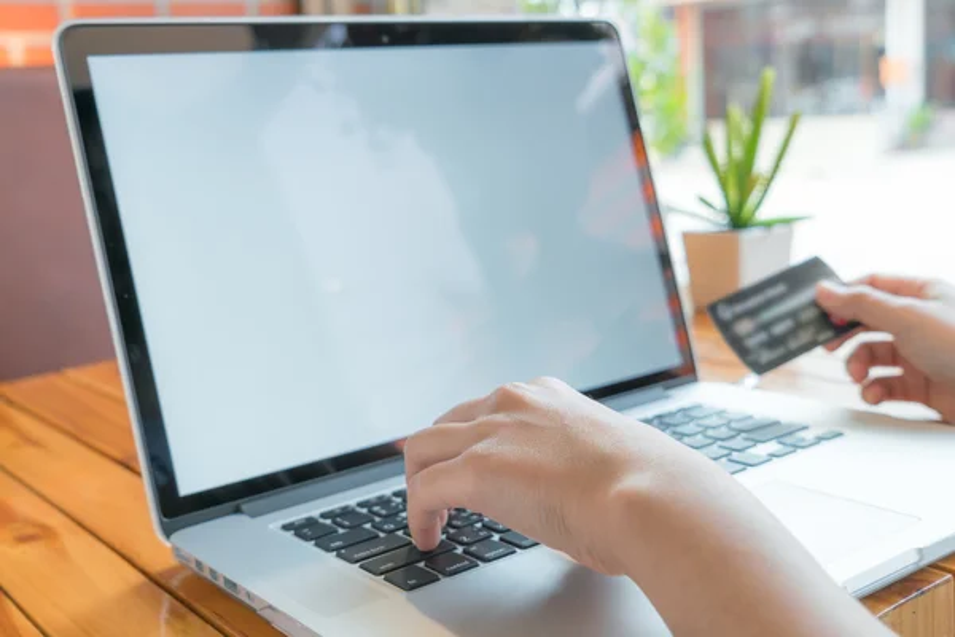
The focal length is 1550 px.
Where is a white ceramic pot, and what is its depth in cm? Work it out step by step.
Position in the image: (734, 260)
Edges: (689, 276), (791, 239)
Size in pixels = sqrt((791 - 689)^2 + (276 - 239)^2) = 109 px
Actual size ≈ 8.4 cm
Distance from the camera = focal length * actual size / size in pixels = 1550 * 8.4 / 109 = 119.4 cm
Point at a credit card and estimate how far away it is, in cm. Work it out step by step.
Position in the image: (777, 317)
Edges: (726, 339), (838, 279)
Size in pixels = sqrt((838 - 726)^2 + (339 - 279)^2) = 127 px
Actual size ≈ 7.8 cm
Distance from the camera = focal length * actual size / size in pixels = 1550 * 7.8 / 127 = 95.2 cm
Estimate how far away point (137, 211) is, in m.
0.75
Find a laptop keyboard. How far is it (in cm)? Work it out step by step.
Position in the image: (492, 539)
Edges: (282, 529), (841, 433)
Size in pixels = sqrt((841 - 282)^2 + (529 - 433)^2) = 567 px
Actual size ≈ 26.4 cm
Distance from the camera = focal length * actual size / size in pixels = 1550 * 26.4 / 567 = 72.2 cm
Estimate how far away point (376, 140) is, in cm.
84.6
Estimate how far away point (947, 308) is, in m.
0.88
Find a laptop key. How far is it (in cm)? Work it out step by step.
Position in the image: (403, 558)
Edges: (362, 569), (456, 547)
Size in pixels = sqrt((456 - 362)^2 + (569 - 547)^2) = 97 px
Actual size ≈ 4.3 cm
Distance from the camera = focal length * actual size / size in pixels = 1550 * 4.3 / 97 = 68.7 cm
